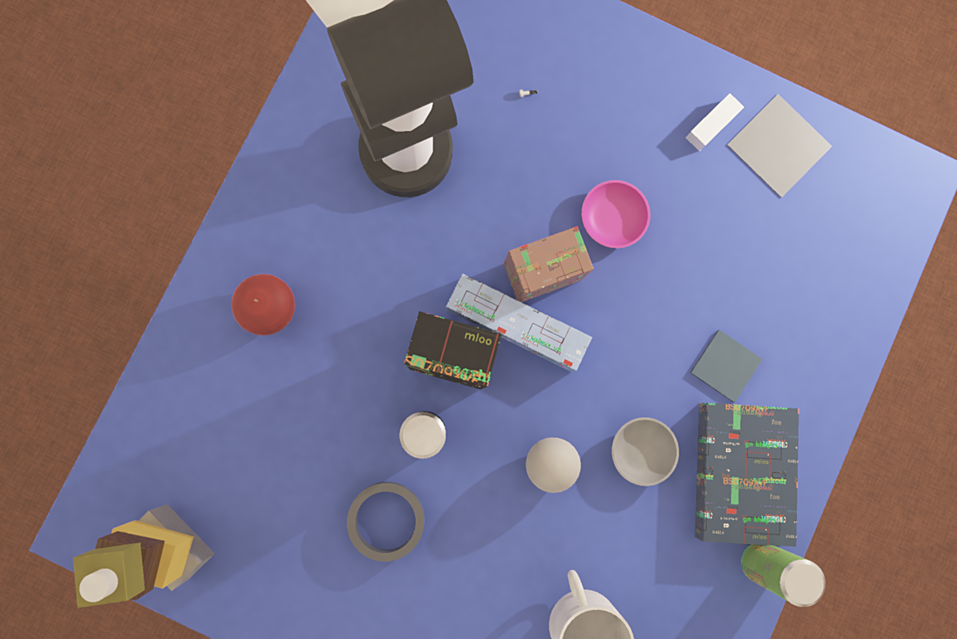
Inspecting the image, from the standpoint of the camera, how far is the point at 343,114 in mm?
1114

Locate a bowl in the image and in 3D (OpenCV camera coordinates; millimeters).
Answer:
[615, 214], at (185, -142, 1111)

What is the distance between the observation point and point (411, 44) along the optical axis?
700 mm

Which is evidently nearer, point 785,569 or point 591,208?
point 785,569

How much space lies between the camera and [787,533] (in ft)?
3.43

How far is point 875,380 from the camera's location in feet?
3.63

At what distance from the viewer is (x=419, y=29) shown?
0.70 meters

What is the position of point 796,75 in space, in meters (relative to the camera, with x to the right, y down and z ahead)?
(0.816, -0.624, 2.112)

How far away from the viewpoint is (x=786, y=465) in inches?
41.55

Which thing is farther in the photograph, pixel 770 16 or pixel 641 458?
pixel 770 16

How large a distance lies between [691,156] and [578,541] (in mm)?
540

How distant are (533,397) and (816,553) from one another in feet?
4.13

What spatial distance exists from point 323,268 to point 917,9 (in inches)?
73.34

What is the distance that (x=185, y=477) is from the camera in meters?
1.06

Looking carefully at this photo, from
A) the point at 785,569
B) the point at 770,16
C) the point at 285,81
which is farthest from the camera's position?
the point at 770,16

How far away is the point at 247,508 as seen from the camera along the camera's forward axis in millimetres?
1056

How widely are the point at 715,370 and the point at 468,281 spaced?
13.72 inches

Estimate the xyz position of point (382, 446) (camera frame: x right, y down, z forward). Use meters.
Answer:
(-0.125, 0.165, 1.071)
